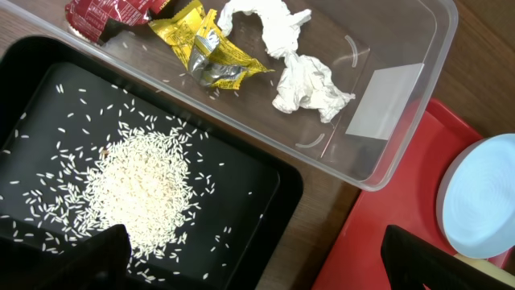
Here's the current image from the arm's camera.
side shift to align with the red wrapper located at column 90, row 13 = 137 millimetres to the left
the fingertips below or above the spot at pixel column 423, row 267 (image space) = above
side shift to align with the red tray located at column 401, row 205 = 195 millimetres to the right
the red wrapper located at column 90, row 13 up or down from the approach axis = up
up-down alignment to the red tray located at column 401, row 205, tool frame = 155 millimetres down
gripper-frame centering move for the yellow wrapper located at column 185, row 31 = 68 millimetres to the left, 61 millimetres up
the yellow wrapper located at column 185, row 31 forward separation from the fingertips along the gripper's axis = 198 millimetres
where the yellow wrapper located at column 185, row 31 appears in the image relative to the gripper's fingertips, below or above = above
